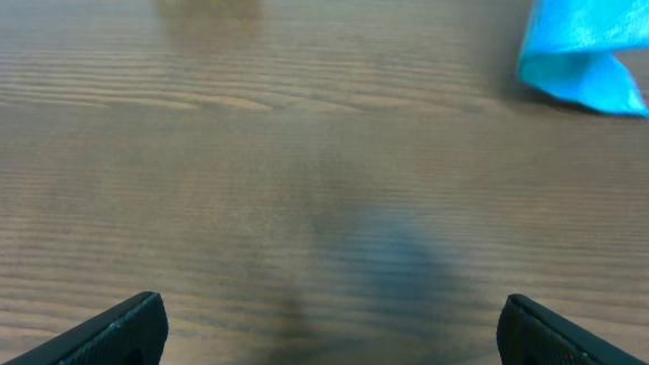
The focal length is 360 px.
The distance from the camera to the spot at <253, 252> is 226 millimetres.
Of the spot at <215, 241> and the spot at <350, 10>, the one farther from the camera is the spot at <350, 10>.
The distance separating the spot at <470, 57> and the spot at <631, 319> is roughly 253 millimetres.
Measured from the camera, the spot at <631, 319> is 204 millimetres away.
The spot at <254, 95> sits 314 millimetres from the camera.
The range from the camera to the spot at <96, 218> is 239 millimetres.
